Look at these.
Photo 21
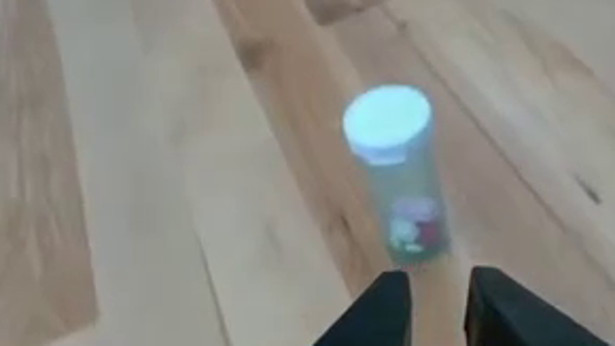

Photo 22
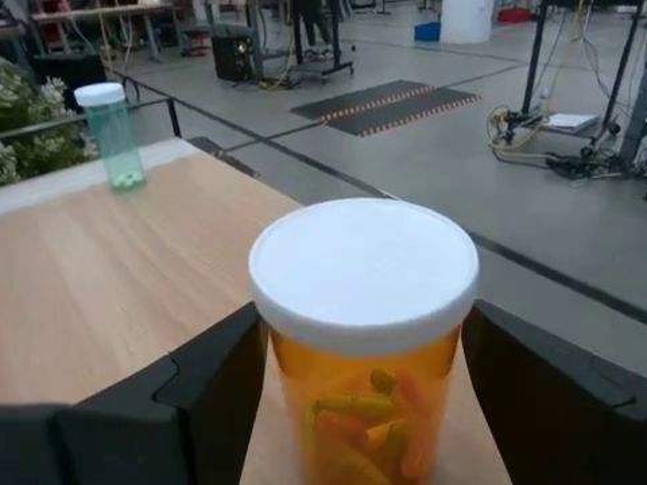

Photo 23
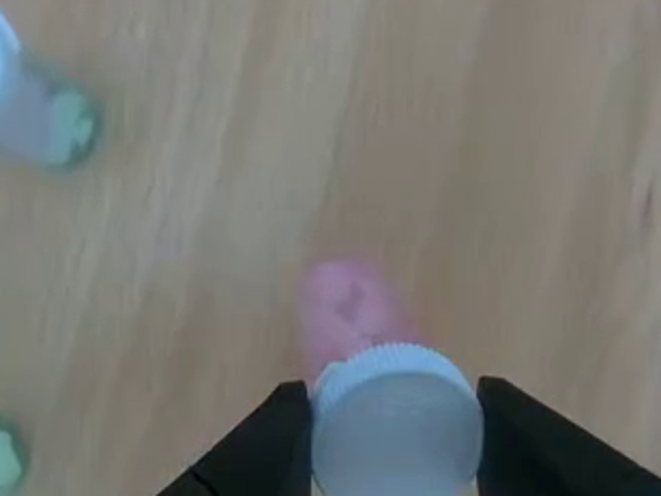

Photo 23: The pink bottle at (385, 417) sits 9 centimeters from the camera.
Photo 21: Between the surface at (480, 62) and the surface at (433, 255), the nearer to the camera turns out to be the surface at (433, 255).
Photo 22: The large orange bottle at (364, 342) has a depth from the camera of 8 centimeters.
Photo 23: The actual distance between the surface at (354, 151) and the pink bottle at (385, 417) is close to 9 centimeters.
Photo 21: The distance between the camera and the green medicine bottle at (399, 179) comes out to 21 centimeters.
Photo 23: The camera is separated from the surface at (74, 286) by 16 centimeters.
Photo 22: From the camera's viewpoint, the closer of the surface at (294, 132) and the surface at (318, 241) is the surface at (318, 241).
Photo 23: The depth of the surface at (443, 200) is 17 centimeters.
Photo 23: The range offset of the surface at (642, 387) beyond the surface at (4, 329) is 16 centimeters.
